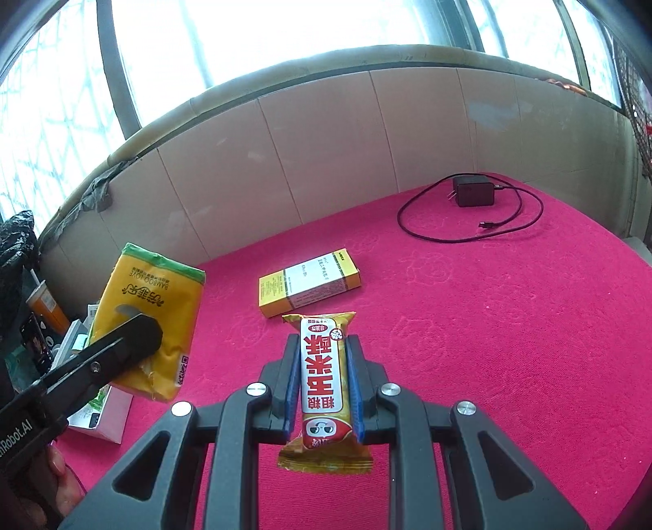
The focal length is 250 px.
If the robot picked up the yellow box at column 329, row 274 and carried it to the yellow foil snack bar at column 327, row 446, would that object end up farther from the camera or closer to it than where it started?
Closer.
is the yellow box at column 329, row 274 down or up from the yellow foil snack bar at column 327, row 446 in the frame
Up.
